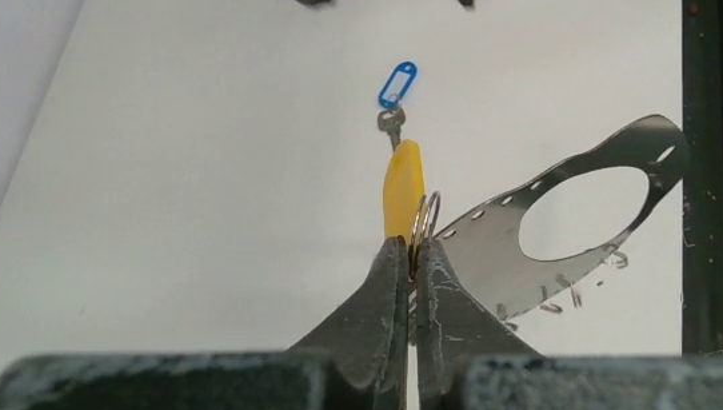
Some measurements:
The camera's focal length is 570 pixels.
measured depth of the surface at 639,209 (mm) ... 391
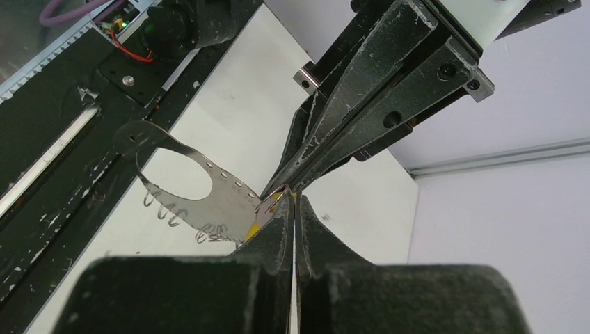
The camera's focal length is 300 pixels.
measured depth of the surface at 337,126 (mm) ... 156
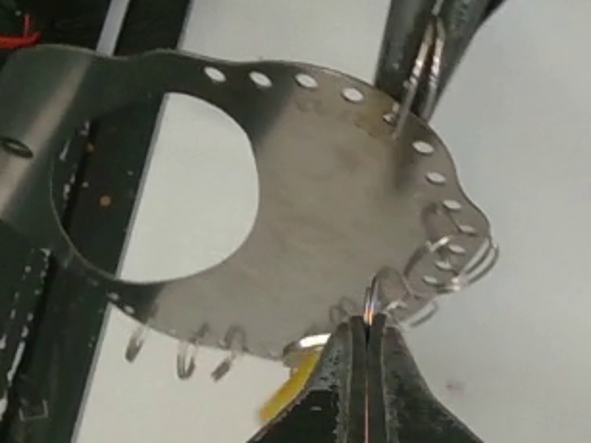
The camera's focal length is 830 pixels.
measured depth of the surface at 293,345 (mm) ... 194
